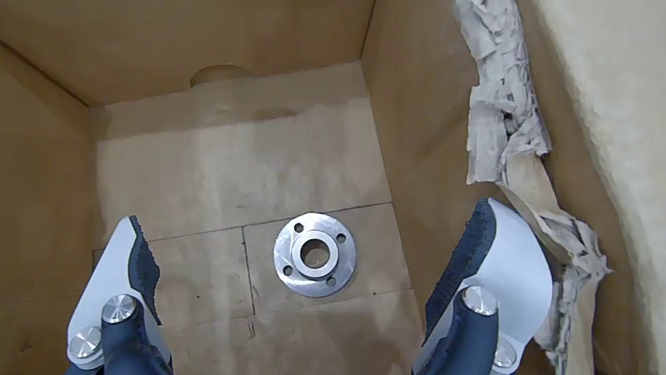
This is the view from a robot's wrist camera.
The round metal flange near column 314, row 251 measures 0.05 meters across.
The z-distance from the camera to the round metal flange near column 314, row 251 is 0.22 meters.
